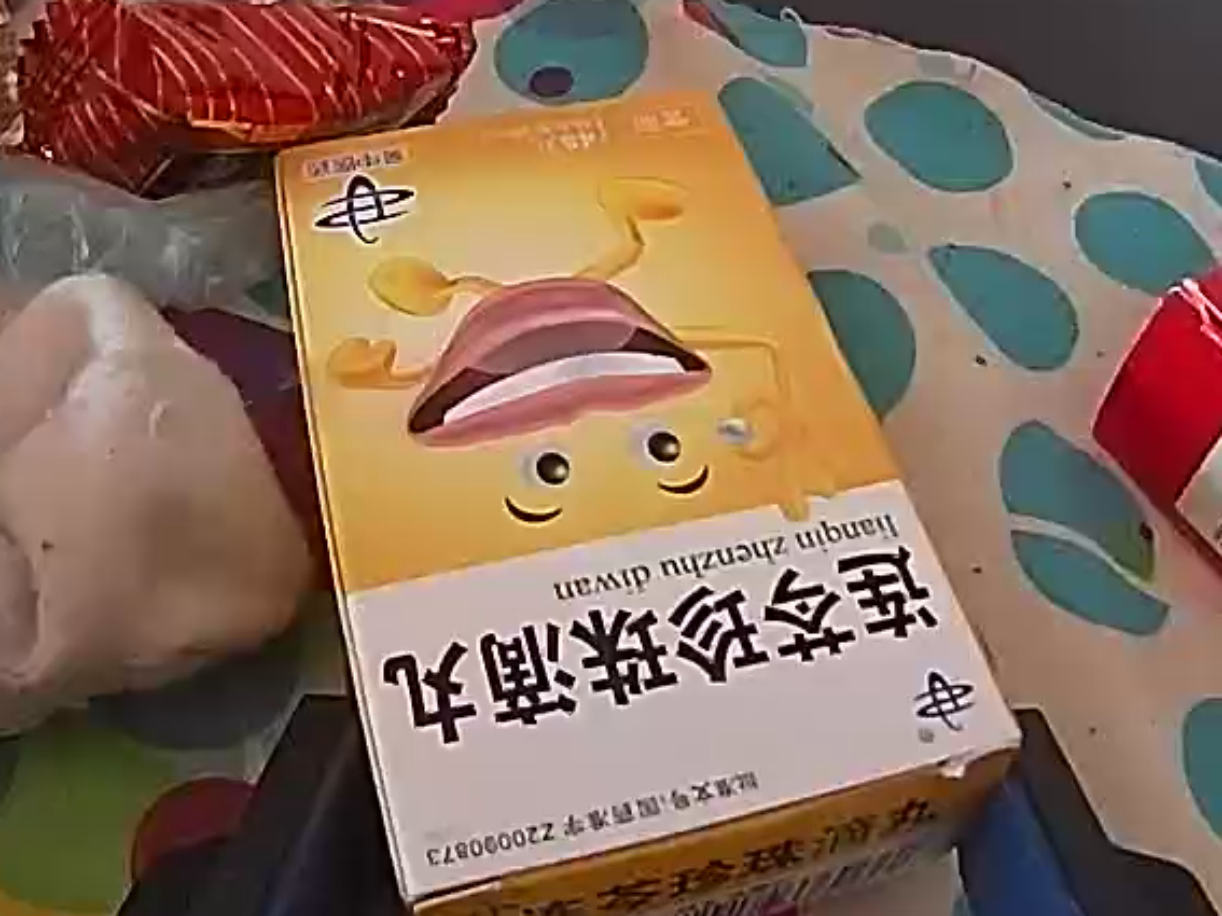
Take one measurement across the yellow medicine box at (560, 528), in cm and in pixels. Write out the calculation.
True size: about 5.1 cm
Edge pixels: (334, 585), (888, 447)
Apparent size = sqrt((888 - 334)^2 + (585 - 447)^2) = 571 px
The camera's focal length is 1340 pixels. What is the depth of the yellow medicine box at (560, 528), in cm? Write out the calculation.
Depth = focal length * true size / apparent size = 1340 * 5.1 / 571 = 12.0 cm
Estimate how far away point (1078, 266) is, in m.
0.189
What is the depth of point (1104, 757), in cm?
13.8
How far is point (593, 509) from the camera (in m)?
0.114
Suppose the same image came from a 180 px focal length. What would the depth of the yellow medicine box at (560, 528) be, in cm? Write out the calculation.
Depth = focal length * true size / apparent size = 180 * 5.1 / 571 = 1.6 cm
